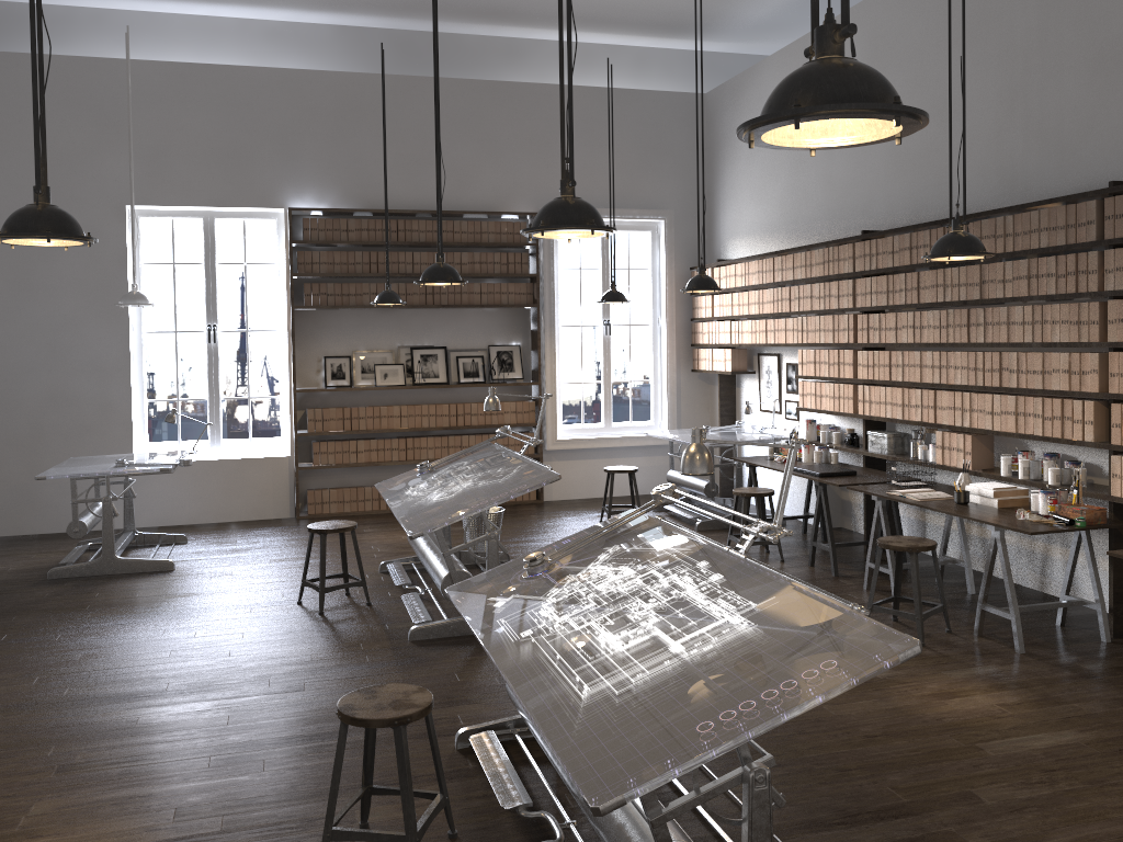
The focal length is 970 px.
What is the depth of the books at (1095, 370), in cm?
537.6
